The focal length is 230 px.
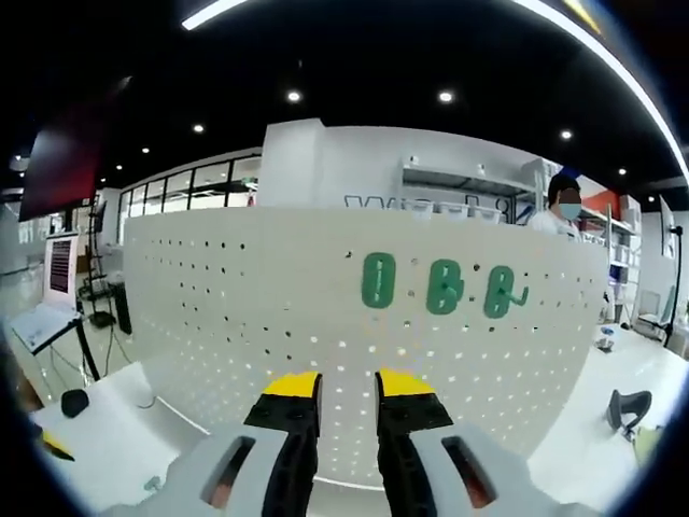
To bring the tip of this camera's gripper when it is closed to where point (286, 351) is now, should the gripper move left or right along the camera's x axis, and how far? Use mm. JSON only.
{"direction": "left", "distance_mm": 70}

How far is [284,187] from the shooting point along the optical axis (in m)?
2.474

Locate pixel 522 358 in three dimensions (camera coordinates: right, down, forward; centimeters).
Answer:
(16.9, 8.9, 15.9)

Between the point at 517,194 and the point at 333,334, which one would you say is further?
the point at 517,194

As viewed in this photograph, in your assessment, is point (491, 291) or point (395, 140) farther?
point (395, 140)

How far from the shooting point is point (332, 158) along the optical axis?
8.527ft

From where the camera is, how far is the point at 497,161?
224.4cm

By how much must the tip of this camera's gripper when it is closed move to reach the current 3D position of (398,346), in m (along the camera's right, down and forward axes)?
(0.032, 0.013, 0.054)

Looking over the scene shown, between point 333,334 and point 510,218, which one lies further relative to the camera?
point 510,218

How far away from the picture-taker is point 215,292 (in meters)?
0.214

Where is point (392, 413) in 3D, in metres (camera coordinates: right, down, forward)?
(0.016, 0.052, 0.068)

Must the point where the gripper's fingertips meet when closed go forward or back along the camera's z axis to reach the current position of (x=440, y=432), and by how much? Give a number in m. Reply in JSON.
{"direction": "back", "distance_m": 0.076}

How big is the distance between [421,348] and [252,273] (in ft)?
0.547

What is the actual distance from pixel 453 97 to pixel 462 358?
9.669ft

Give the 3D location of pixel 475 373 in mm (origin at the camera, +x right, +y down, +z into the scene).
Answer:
(118, 99, 170)

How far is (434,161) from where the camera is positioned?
2.400 metres

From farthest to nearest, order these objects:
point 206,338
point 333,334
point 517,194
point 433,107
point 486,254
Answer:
point 433,107 > point 517,194 > point 206,338 > point 333,334 > point 486,254

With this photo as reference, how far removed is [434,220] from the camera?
0.165 m

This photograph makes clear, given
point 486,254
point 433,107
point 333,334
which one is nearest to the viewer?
point 486,254

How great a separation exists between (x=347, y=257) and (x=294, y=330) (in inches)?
3.26

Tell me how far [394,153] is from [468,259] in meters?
2.717

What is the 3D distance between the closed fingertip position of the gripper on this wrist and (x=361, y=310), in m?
0.060

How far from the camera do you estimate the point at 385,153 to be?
2489 mm

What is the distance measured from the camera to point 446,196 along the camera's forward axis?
2.418 meters

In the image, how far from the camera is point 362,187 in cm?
256.7

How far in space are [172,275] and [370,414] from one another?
0.286m

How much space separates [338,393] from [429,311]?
0.388ft
